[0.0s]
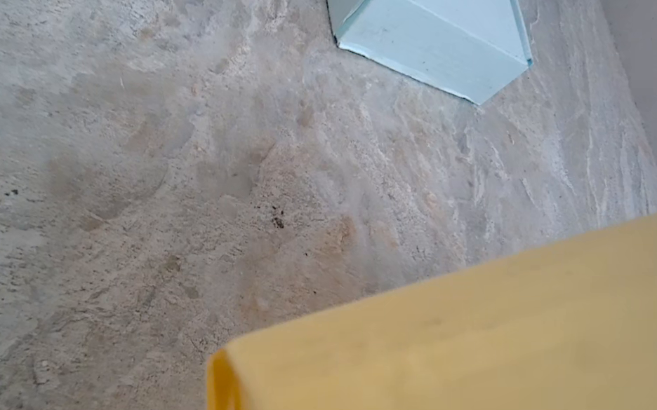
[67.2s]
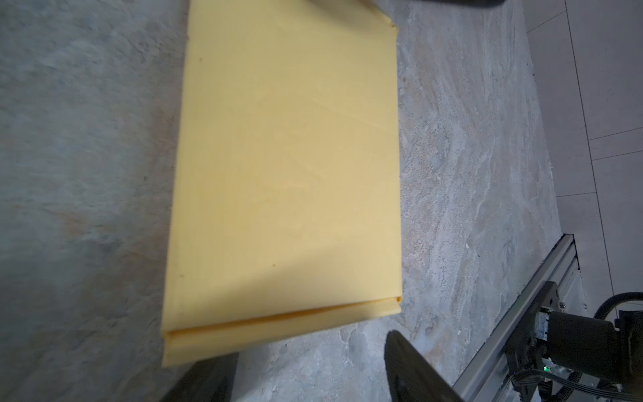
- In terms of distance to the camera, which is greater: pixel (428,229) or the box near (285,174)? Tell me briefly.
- Pixel (428,229).
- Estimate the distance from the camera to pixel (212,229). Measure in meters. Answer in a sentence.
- It's about 0.072 m away.
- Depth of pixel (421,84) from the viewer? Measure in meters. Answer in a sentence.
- It's about 0.225 m away.
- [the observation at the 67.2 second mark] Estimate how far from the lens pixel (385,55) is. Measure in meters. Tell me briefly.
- Close to 0.125 m.
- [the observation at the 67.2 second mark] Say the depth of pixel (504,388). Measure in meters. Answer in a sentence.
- I'd say 0.258 m.
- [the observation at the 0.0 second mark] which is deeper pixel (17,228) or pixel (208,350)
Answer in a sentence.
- The more distant is pixel (208,350).
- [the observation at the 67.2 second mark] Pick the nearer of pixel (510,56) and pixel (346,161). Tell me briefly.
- pixel (346,161)
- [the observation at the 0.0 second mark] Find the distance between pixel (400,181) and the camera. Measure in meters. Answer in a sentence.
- Its depth is about 0.306 m.
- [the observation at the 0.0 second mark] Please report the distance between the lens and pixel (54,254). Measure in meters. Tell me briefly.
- Roughly 0.153 m from the viewpoint.
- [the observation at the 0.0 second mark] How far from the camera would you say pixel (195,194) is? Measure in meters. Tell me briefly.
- Estimated at 0.203 m.
